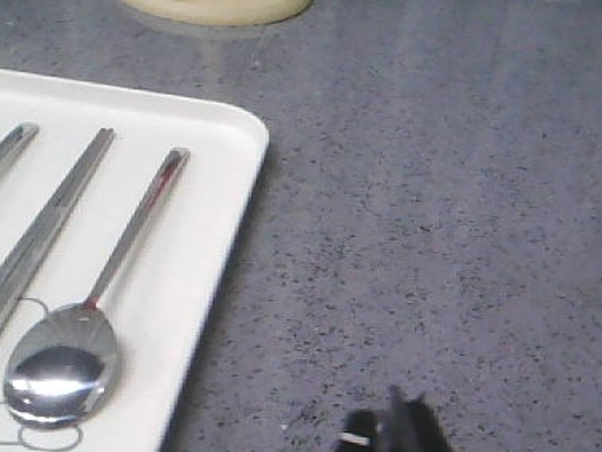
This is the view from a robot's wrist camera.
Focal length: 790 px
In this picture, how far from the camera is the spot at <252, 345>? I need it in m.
0.316 meters.

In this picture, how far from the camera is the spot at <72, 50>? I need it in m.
0.511 meters.

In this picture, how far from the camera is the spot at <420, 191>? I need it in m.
0.414 meters.

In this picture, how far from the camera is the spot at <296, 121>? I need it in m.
0.465 meters.

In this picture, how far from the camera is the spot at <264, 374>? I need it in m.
0.304 meters.

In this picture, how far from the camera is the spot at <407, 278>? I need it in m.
0.355 meters.

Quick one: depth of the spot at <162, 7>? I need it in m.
0.563 meters.

